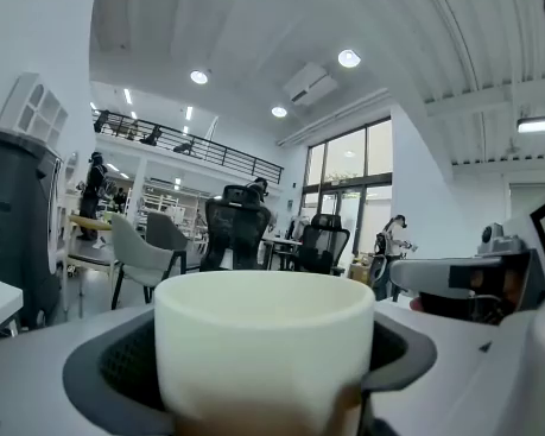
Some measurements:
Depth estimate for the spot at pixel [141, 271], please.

86.7cm

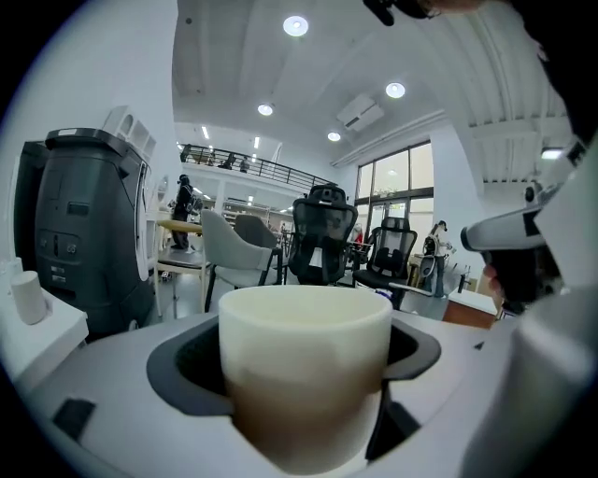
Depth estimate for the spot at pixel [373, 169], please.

505.1cm

